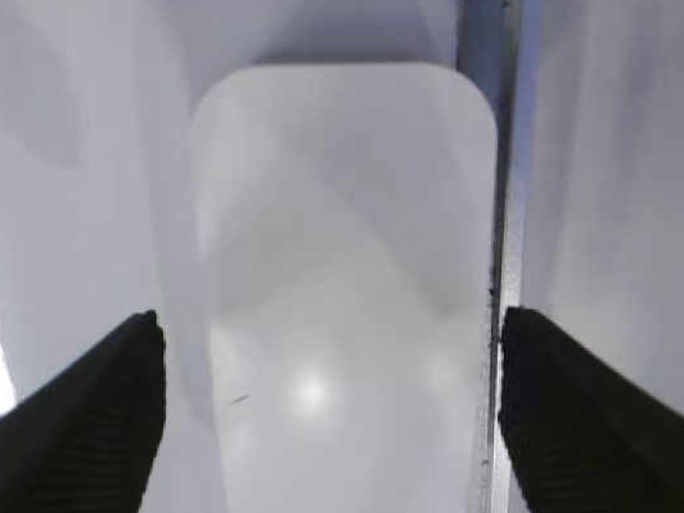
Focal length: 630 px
Query: Along the viewing direction, how far away is the spot at pixel <359, 59>? Round it.
Result: 0.14 metres.
Query: Along the viewing direction, how far away is the white block at <341, 307>? Round it.
Result: 0.13 metres.
Query: Along the viewing direction, how far away is the spot at pixel <463, 212>? Round it.
Result: 0.12 metres.
Query: Along the viewing direction, how far away is the spot at pixel <23, 73>? Round it.
Result: 0.14 metres.
Query: Along the viewing direction, how far away is the spot at pixel <81, 100>? Round it.
Result: 0.14 metres.
